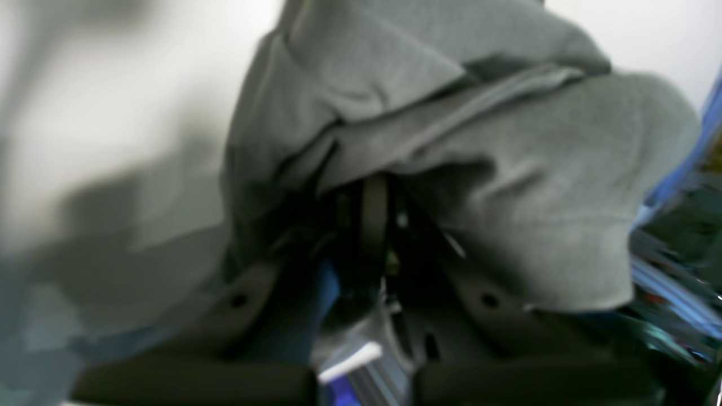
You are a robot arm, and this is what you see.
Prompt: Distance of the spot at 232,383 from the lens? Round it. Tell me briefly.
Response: The distance between the lens and the spot at 232,383 is 0.04 m.

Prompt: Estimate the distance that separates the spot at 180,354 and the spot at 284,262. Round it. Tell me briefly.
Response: The 3D distance between the spot at 180,354 and the spot at 284,262 comes to 0.03 m.

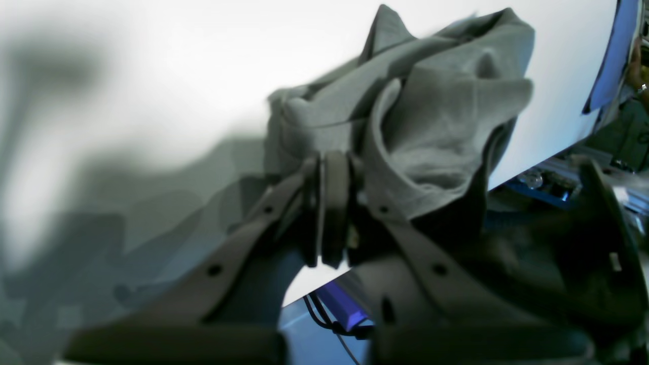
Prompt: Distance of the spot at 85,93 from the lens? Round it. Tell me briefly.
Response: The distance between the lens and the spot at 85,93 is 0.11 m.

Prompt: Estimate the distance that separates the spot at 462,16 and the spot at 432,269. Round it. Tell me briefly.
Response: The 3D distance between the spot at 462,16 and the spot at 432,269 comes to 0.25 m.

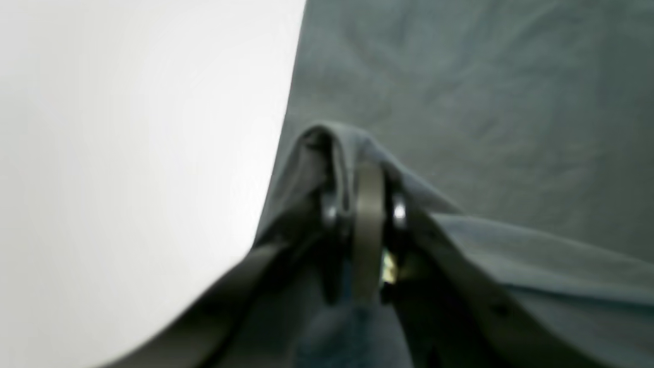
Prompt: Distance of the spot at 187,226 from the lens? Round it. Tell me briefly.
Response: The distance between the lens and the spot at 187,226 is 0.18 m.

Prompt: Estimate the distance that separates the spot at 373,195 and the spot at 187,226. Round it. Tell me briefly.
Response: The 3D distance between the spot at 373,195 and the spot at 187,226 comes to 0.12 m.

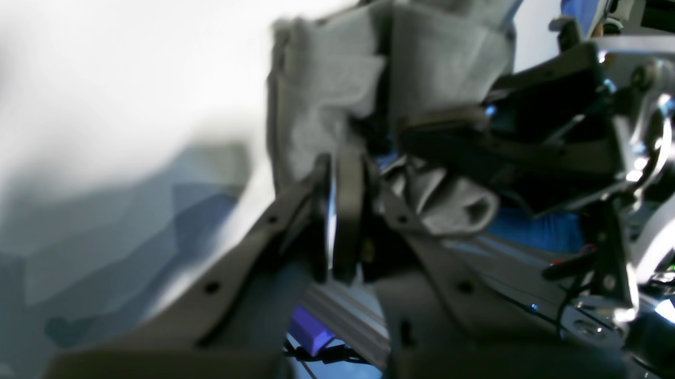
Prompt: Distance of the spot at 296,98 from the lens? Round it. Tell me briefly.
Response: The distance between the lens and the spot at 296,98 is 0.17 m.

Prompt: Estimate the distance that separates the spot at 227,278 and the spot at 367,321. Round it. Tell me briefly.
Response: The 3D distance between the spot at 227,278 and the spot at 367,321 comes to 0.33 m.

